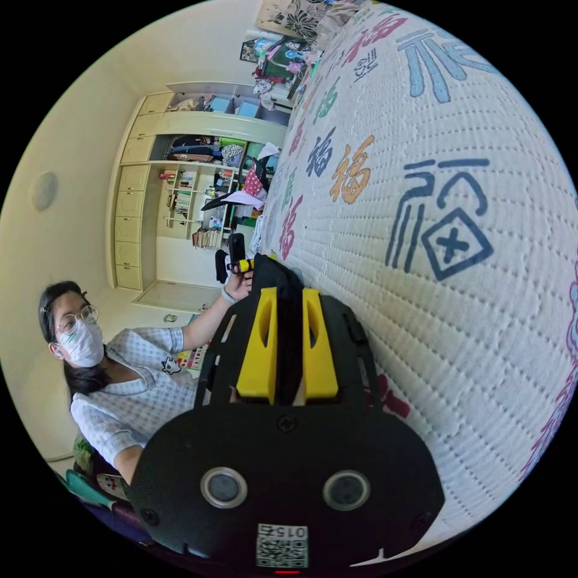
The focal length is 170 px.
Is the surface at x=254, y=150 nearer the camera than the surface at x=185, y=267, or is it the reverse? The surface at x=254, y=150.
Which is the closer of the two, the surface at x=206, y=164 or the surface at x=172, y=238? The surface at x=206, y=164.
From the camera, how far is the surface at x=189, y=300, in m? 2.30 meters.
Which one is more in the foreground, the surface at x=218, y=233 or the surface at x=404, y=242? The surface at x=404, y=242.
